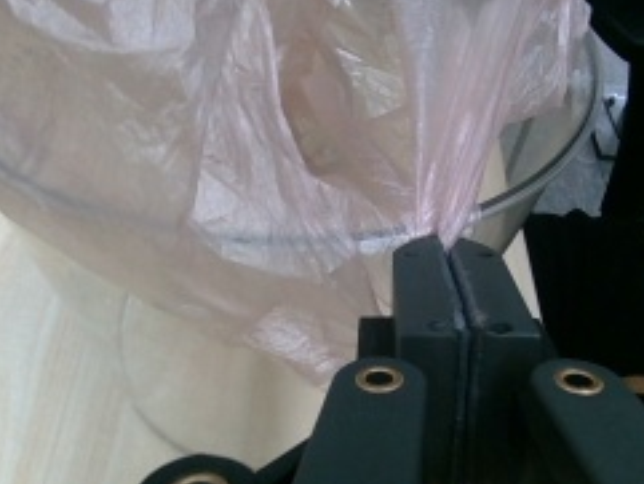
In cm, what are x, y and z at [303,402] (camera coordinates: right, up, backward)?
(-0.7, -6.8, -24.8)

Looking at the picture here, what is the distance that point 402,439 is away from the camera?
0.061 m

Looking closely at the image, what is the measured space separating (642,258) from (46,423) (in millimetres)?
387

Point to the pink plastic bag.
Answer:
[223, 127]

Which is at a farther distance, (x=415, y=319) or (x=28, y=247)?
(x=28, y=247)

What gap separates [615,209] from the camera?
1.864ft

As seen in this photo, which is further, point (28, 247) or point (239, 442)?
point (28, 247)

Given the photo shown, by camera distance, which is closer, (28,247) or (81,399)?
(81,399)

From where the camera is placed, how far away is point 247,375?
25.5 cm

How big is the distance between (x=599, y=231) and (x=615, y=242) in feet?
0.055

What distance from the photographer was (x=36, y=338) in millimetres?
263

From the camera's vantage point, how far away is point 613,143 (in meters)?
1.392

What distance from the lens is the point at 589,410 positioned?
63 millimetres

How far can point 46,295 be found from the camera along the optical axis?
0.276 metres

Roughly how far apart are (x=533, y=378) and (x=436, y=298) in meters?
0.022

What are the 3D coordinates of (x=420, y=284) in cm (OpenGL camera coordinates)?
(1.6, -0.7, -9.4)

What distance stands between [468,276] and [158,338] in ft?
0.643

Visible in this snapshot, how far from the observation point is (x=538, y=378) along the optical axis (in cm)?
7.0
